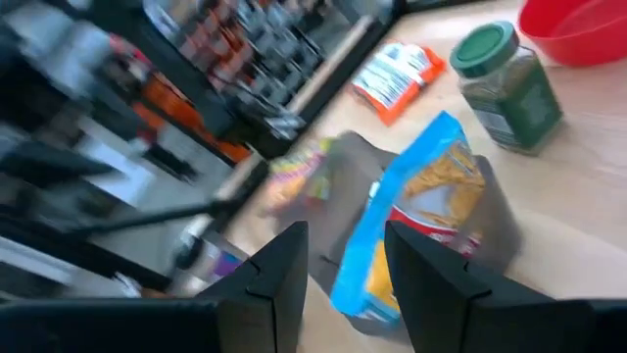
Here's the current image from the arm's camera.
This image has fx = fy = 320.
Horizontal direction for moving the packet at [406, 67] to the bowl at [564, 18]? (left/right)
Right.

Would the gripper, opening to 0.2 m, be too small for the packet?
Nope.

